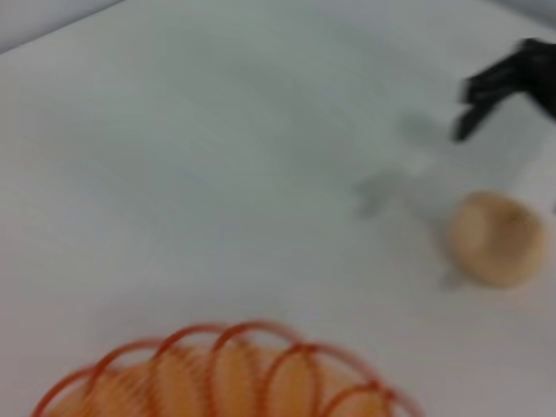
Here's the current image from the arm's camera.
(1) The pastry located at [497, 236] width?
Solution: 6.7cm
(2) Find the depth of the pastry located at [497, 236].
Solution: 47.1cm
